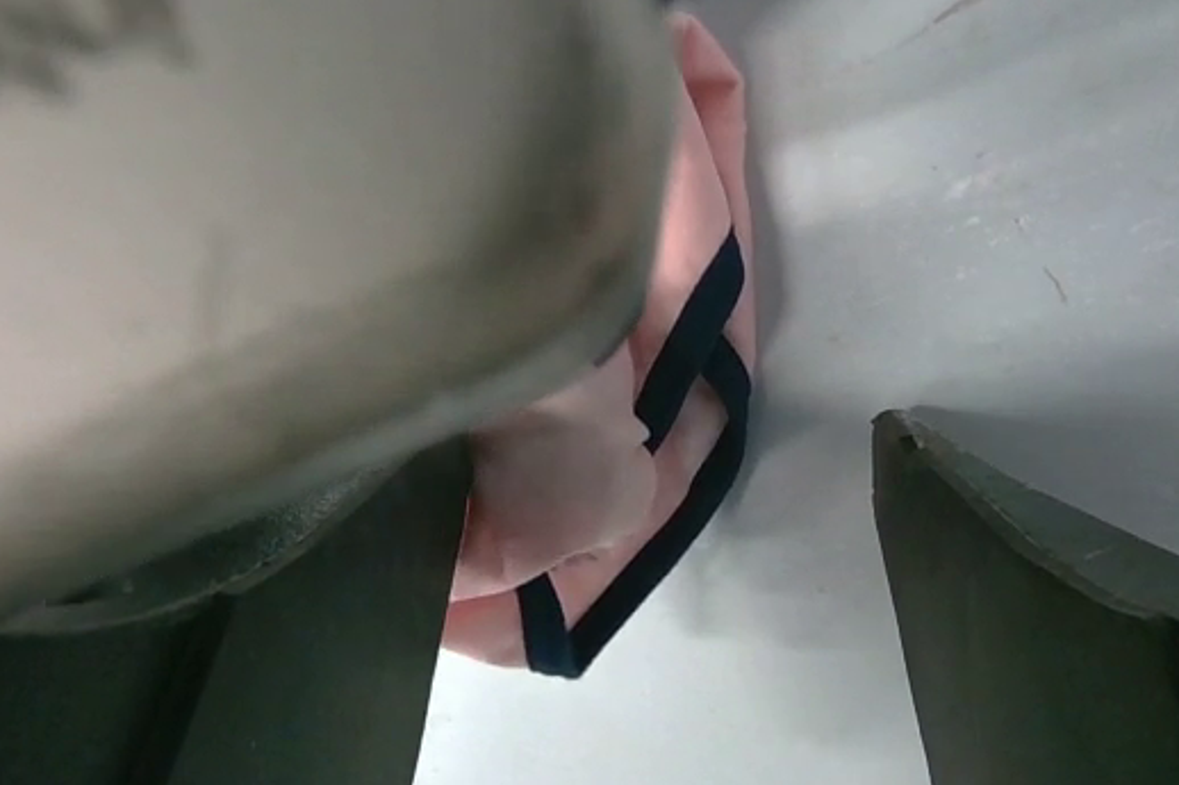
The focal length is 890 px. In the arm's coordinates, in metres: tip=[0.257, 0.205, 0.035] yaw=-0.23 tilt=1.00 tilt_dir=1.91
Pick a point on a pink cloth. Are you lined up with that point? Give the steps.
Pink cloth: pixel (602, 478)
Going straight down, the gripper lands at: (743, 408)
Offset right in the image ~ -0.007 m
Offset up in the image ~ -0.008 m
Image right, in the arm's axes = (cos(yaw), sin(yaw)) = (cos(-0.23), sin(-0.23)) = (0.974, -0.228)
Image up, in the arm's axes = (-sin(yaw), cos(yaw)) = (0.228, 0.974)
Move = offset right * image right + offset up * image up = -0.007 * (0.974, -0.228) + (-0.008) * (0.228, 0.974) = (-0.009, -0.006) m
Target = tip + move = (0.257, 0.205) + (-0.009, -0.006) = (0.248, 0.199) m
Distance to move = sqrt((-0.009)**2 + (-0.006)**2) = 0.011 m
Lined up (within 0.02 m)? 0.011 < 0.02, so yes
